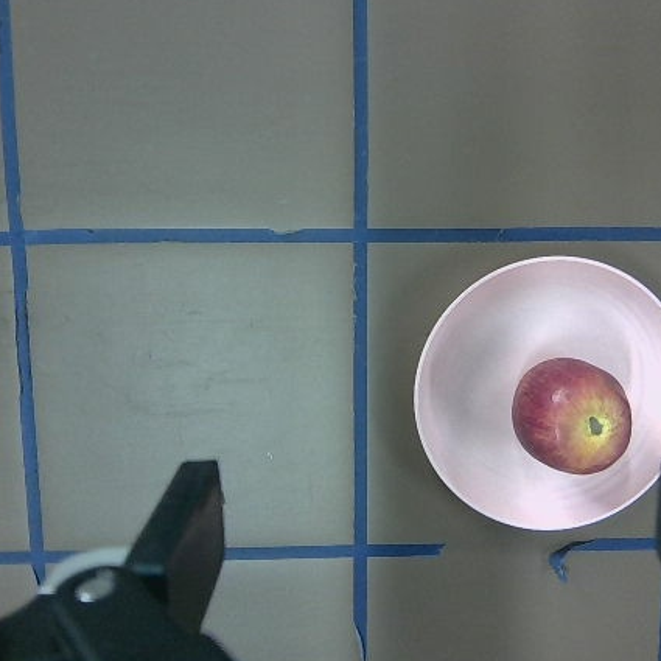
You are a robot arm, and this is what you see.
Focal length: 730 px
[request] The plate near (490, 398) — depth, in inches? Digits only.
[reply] 20.8
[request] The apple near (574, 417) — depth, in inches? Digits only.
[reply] 18.3
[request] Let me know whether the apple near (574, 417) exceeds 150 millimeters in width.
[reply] No.
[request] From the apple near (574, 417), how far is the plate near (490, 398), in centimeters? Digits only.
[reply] 7.8
